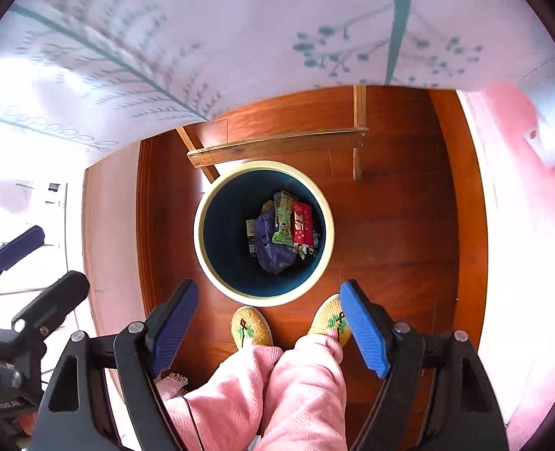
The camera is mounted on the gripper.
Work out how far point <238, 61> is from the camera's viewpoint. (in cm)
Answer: 7.0 cm
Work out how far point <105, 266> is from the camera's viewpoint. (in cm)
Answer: 44.8 cm
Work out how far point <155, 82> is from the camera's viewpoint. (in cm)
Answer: 7.0 cm
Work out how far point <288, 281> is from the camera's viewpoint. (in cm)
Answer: 42.9 cm
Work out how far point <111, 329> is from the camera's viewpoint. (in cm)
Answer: 44.5 cm
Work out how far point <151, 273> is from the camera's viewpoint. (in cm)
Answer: 65.2 cm
